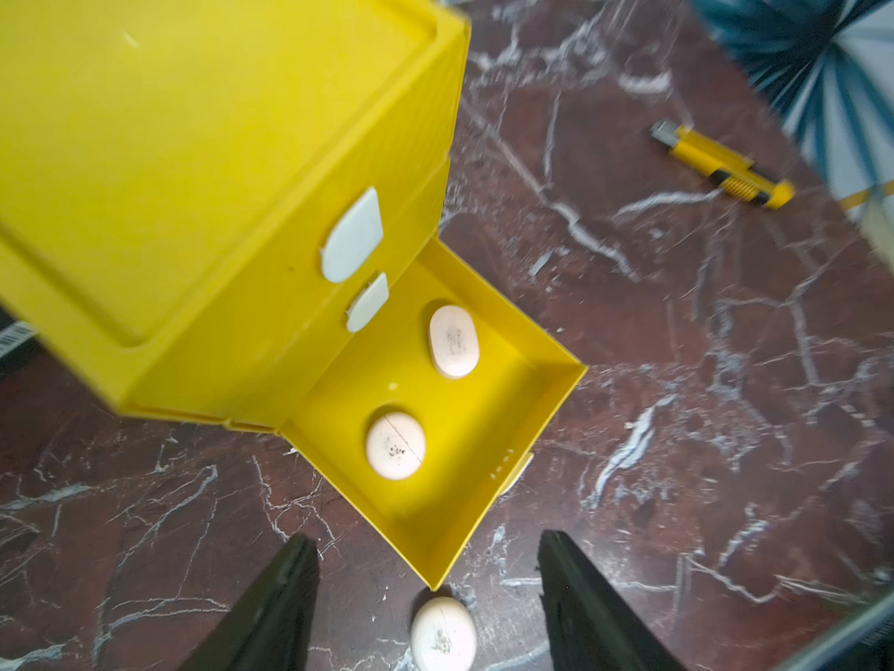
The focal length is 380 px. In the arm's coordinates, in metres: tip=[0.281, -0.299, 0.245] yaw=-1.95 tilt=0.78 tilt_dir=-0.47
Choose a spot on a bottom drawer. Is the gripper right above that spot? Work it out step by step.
Bottom drawer: pixel (481, 415)
Where the gripper would land: (401, 487)
Offset right in the picture ≈ 0.069 m
Offset up in the picture ≈ 0.056 m
Picture right, in the arm's axes = (cos(yaw), sin(yaw)) = (cos(-1.95), sin(-1.95)) = (-0.370, -0.929)
Picture up, in the arm's axes = (-sin(yaw), cos(yaw)) = (0.929, -0.370)
Move = offset right × picture right + offset up × picture up = 0.069 × (-0.370, -0.929) + 0.056 × (0.929, -0.370) = (0.026, -0.085) m
New position = tip + move = (0.281, -0.299) + (0.026, -0.085) = (0.307, -0.384) m
Distance to move = √(0.026² + (-0.085)²) = 0.089 m
Lined up (within 0.02 m)? 0.089 ≥ 0.02, so no
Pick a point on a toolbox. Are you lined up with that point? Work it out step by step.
Toolbox: pixel (176, 171)
Where the gripper would land: (401, 487)
Offset right in the picture ≈ -0.089 m
Offset up in the picture ≈ 0.111 m
Picture right, in the arm's axes = (cos(yaw), sin(yaw)) = (cos(-1.95), sin(-1.95)) = (-0.370, -0.929)
Picture up, in the arm's axes = (-sin(yaw), cos(yaw)) = (0.929, -0.370)
Move = offset right × picture right + offset up × picture up = -0.089 × (-0.370, -0.929) + 0.111 × (0.929, -0.370) = (0.136, 0.042) m
New position = tip + move = (0.281, -0.299) + (0.136, 0.042) = (0.417, -0.257) m
Distance to move = √(0.136² + 0.042²) = 0.142 m
Lined up (within 0.02 m)? 0.142 ≥ 0.02, so no
